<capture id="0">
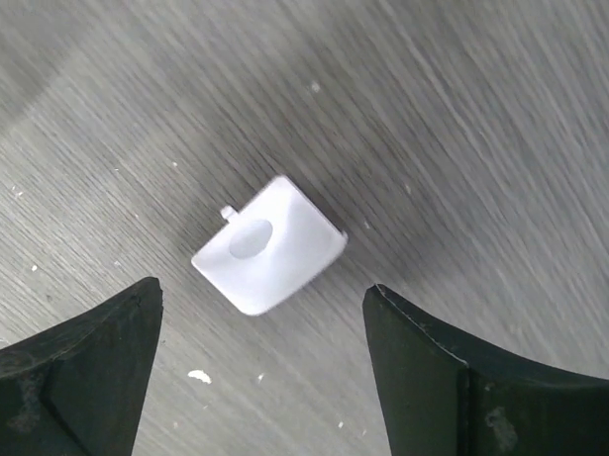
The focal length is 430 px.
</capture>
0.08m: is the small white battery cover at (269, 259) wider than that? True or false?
false

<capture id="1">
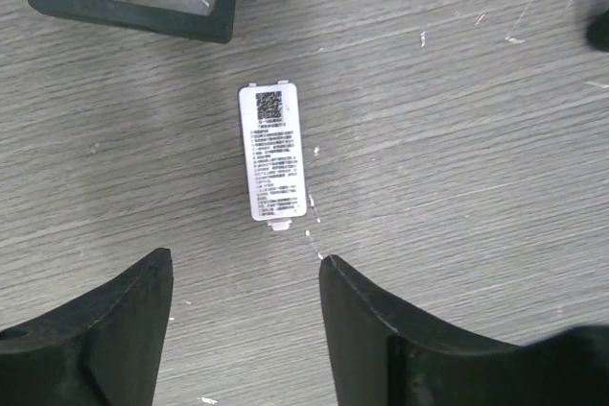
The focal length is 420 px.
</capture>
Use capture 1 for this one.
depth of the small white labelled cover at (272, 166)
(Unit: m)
0.18

